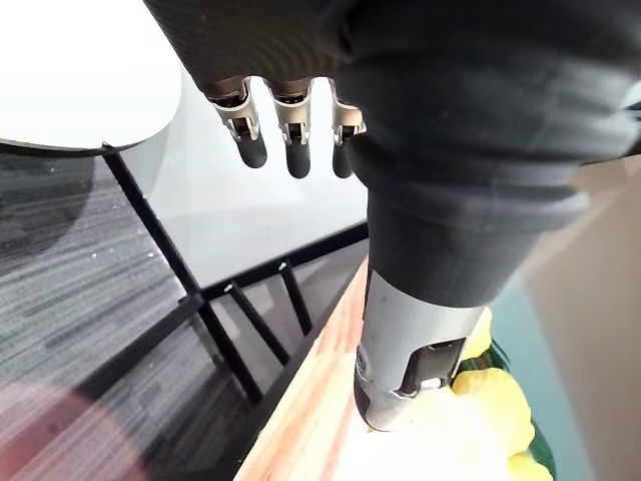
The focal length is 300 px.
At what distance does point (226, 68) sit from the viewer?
89 mm

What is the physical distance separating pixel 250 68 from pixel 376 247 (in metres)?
0.060

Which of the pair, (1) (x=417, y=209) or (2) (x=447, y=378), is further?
(2) (x=447, y=378)

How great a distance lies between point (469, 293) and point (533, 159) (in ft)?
0.112

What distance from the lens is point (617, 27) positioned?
41 mm

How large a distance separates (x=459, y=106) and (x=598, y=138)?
26 mm

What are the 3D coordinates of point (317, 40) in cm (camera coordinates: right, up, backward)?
(-0.2, 4.5, -6.5)

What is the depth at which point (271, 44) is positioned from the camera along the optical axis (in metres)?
0.072

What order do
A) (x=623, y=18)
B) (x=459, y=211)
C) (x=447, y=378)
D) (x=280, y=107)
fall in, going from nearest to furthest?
1. (x=623, y=18)
2. (x=459, y=211)
3. (x=447, y=378)
4. (x=280, y=107)

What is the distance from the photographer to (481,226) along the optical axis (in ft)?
0.199

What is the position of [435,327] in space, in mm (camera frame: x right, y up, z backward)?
(29, -21, -82)

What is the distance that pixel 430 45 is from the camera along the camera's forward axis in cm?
4.8

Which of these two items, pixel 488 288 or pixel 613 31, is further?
pixel 488 288

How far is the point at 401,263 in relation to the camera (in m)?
0.075

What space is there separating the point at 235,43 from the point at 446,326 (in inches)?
3.58

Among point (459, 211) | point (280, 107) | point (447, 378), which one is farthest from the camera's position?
point (280, 107)

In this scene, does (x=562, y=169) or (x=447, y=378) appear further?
(x=447, y=378)

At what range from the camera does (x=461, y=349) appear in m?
0.087

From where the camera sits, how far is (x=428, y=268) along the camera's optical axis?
7.2cm

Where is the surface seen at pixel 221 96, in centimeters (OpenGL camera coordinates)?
(-4.4, 6.3, -12.5)

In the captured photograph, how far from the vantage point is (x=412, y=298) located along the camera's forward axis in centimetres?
8.0

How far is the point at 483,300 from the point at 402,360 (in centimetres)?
3.1

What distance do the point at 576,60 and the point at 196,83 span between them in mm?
108
